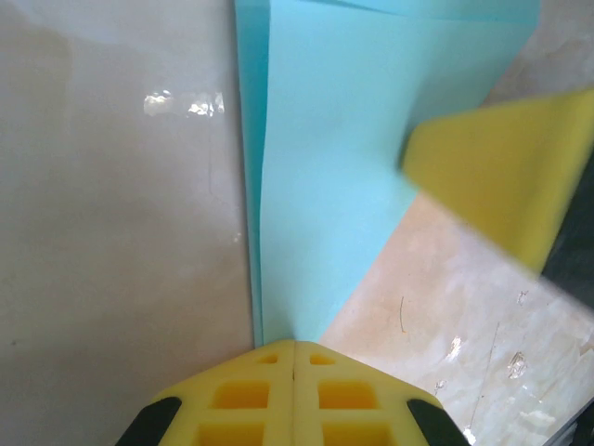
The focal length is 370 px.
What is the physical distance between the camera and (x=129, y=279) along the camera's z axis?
67 mm

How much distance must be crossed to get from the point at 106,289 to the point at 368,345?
2.98 inches

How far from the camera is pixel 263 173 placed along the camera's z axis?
0.07m

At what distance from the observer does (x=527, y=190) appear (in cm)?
6.2

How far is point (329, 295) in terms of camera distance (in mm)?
94

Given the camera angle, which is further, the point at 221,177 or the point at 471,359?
the point at 471,359

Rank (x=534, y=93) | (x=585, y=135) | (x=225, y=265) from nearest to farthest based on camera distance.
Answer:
1. (x=585, y=135)
2. (x=225, y=265)
3. (x=534, y=93)

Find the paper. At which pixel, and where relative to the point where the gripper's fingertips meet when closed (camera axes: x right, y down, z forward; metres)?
(325,139), offset (0.006, -0.053, -0.016)

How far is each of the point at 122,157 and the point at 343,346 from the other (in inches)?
3.00

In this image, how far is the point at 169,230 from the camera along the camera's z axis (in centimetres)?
6.8

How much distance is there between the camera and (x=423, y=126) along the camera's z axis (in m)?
0.09

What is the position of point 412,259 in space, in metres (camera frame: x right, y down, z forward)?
(0.036, 0.010, 0.110)

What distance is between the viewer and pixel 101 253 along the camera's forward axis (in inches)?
2.49

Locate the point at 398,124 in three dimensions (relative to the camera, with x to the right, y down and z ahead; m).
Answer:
(0.026, -0.024, 0.088)

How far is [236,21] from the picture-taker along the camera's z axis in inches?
2.49

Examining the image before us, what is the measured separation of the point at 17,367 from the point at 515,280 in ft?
0.55

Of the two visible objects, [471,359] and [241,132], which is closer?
[241,132]

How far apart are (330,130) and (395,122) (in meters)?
0.02
